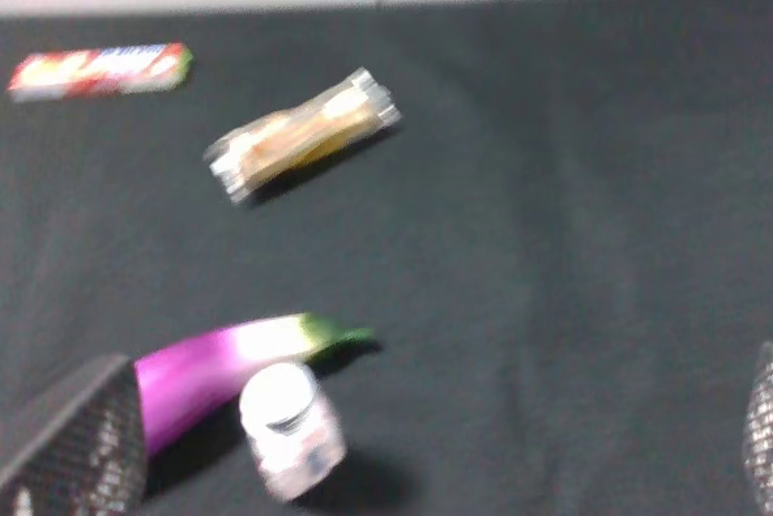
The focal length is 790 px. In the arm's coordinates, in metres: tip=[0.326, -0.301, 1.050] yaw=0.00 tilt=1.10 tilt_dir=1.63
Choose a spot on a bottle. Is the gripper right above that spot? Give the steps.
Bottle: at (291, 430)
Where the gripper would land: below the picture
Offset right in the picture ≈ -0.081 m
Offset up in the picture ≈ 0.107 m
Picture right, in the arm's axes = (cos(yaw), sin(yaw)) = (cos(0.00), sin(0.00)) = (1.000, 0.000)
Picture up, in the arm's axes = (-sin(yaw), cos(yaw)) = (0.000, 1.000)
Move = offset right × picture right + offset up × picture up = -0.081 × (1.000, 0.000) + 0.107 × (0.000, 1.000) = (-0.081, 0.107) m
Target = tip + move = (0.326, -0.301) + (-0.081, 0.107) = (0.245, -0.194) m
Distance to move = √((-0.081)² + 0.107²) = 0.134 m
Lined up (within 0.02 m)? 0.134 ≥ 0.02, so no
